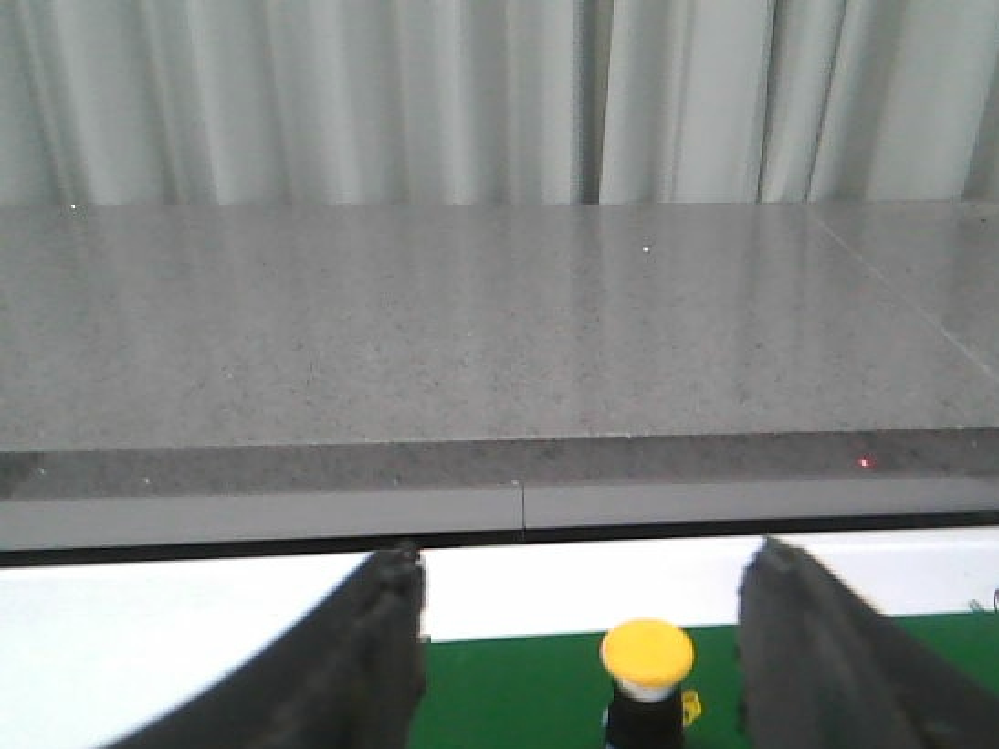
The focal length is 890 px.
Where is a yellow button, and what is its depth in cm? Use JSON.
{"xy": [647, 653], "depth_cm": 37.4}
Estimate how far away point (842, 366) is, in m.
0.74
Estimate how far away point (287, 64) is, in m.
1.11
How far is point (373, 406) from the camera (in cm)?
66.2
